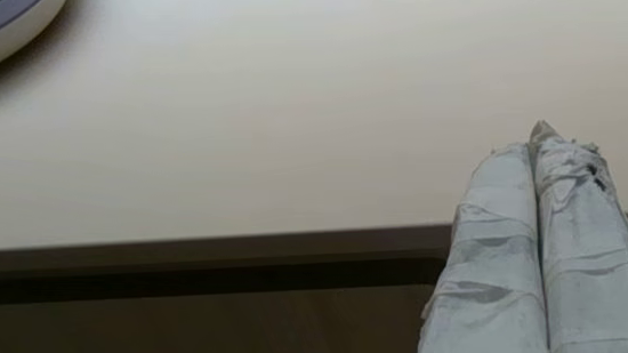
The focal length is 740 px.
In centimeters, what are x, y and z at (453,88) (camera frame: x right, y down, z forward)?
(6.9, -4.3, 35.4)

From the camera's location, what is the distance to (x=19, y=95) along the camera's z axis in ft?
1.418

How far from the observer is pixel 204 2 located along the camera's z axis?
0.473 metres

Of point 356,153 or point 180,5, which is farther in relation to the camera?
point 180,5

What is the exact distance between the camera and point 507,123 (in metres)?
0.326

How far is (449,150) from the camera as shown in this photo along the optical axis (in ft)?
1.056

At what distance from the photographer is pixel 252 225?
0.314 m

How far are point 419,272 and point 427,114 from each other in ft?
0.267

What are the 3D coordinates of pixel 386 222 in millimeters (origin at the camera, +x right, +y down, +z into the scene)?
(30, 19, 298)

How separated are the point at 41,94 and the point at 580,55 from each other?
11.30 inches

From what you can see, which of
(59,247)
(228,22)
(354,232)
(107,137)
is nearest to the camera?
(354,232)

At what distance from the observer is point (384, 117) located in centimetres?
35.1

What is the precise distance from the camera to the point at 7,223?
0.351 metres

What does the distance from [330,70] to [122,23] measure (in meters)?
0.152

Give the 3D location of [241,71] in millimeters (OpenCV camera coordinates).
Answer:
(-36, -55, 406)

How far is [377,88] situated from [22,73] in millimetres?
209

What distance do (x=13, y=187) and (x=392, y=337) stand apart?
188 millimetres

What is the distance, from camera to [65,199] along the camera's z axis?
0.354 meters

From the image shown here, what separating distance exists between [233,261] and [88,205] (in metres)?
0.074

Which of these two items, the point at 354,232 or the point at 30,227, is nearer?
the point at 354,232

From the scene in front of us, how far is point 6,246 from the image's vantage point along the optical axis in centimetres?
33.9

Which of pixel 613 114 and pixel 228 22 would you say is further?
pixel 228 22

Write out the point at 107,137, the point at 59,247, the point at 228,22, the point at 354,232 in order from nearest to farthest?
the point at 354,232
the point at 59,247
the point at 107,137
the point at 228,22
